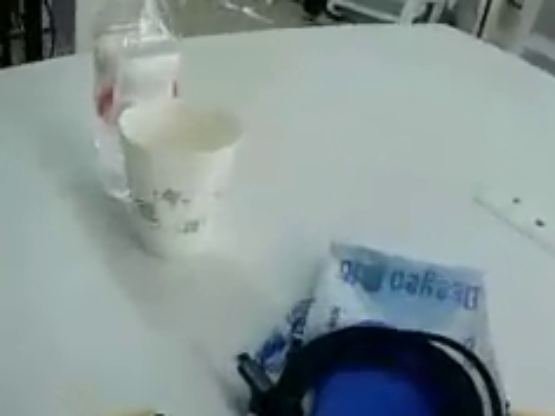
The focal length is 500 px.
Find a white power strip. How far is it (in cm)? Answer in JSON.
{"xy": [518, 210], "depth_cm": 43.6}
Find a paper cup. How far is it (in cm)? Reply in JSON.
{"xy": [177, 144], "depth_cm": 26.8}
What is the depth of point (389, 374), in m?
0.240
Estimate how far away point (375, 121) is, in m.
0.531
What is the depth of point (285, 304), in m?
0.290
